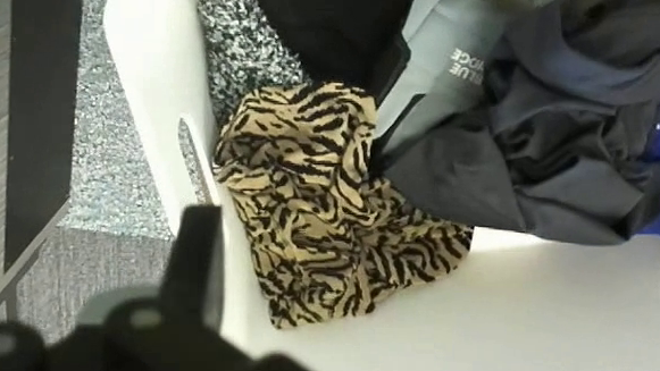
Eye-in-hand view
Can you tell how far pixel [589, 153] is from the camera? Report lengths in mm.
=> 470 mm.
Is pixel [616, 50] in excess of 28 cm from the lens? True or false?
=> True.
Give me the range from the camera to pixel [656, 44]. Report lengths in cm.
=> 44.7 cm.
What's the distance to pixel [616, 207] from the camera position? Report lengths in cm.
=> 49.0 cm.
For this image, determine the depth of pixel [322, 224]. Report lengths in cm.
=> 58.1 cm.
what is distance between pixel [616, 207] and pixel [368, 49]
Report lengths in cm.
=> 18.2 cm.
